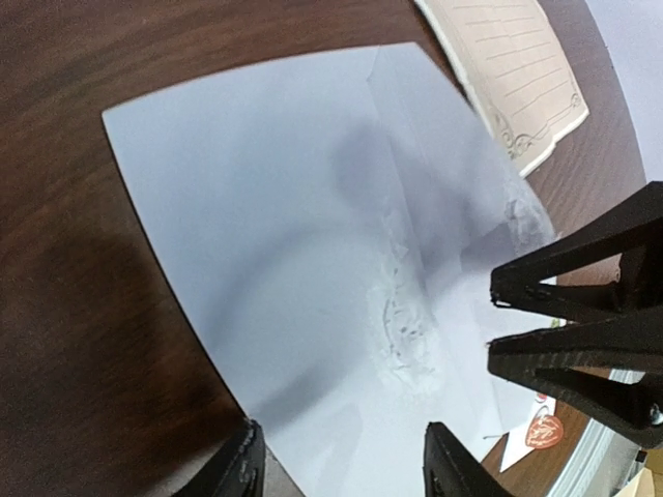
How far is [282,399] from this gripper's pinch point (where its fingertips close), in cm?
2.7

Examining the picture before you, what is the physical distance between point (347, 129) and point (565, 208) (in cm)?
19.0

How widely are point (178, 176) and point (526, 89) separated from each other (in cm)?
21.9

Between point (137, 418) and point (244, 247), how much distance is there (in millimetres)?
64

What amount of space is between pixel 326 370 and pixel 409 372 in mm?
39

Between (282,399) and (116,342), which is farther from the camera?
(282,399)

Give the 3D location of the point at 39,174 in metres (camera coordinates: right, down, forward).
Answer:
(-0.086, -0.024, 0.072)

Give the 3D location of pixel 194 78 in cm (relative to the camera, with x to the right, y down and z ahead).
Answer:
(-4.7, -5.8, 9.5)

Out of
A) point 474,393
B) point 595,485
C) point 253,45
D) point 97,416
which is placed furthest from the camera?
point 595,485

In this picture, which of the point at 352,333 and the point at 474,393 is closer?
the point at 352,333

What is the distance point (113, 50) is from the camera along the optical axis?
81 mm

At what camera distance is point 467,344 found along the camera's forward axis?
0.156m

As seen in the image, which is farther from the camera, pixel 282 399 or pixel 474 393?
pixel 474 393

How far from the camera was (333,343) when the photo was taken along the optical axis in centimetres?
11.9

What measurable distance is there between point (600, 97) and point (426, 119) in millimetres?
333

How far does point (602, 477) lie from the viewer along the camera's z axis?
1.119 ft

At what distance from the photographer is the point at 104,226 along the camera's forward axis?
0.083 meters

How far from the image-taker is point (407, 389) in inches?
5.37

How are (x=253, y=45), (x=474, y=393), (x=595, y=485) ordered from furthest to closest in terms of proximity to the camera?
(x=595, y=485) → (x=474, y=393) → (x=253, y=45)

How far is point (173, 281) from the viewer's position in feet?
0.304

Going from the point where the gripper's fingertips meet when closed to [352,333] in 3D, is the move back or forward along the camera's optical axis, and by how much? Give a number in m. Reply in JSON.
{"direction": "forward", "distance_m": 0.030}

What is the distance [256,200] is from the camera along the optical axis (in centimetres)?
10.5

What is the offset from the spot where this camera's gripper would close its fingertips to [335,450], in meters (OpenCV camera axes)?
(-0.003, 0.020, 0.027)

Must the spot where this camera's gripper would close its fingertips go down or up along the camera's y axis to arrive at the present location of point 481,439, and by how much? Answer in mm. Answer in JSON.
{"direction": "down", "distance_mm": 47}

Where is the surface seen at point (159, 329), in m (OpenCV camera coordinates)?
(-0.053, 0.021, 0.091)

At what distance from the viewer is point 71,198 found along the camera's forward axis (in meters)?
0.078

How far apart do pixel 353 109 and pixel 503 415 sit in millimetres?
183
